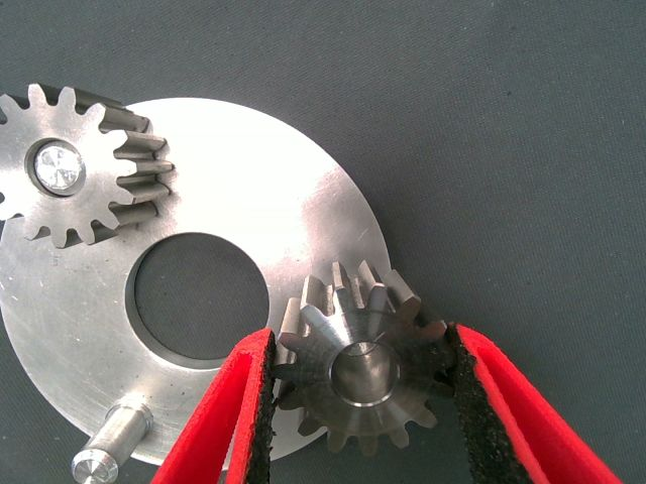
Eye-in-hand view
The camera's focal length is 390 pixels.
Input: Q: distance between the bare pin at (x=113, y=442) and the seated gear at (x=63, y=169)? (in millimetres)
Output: 87 millimetres
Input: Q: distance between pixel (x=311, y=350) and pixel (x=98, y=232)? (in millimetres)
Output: 66 millimetres
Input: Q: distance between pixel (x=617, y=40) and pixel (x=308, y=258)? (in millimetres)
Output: 125 millimetres
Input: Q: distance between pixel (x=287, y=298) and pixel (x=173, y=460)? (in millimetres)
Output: 76 millimetres
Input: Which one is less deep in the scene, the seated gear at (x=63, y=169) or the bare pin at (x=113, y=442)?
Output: the seated gear
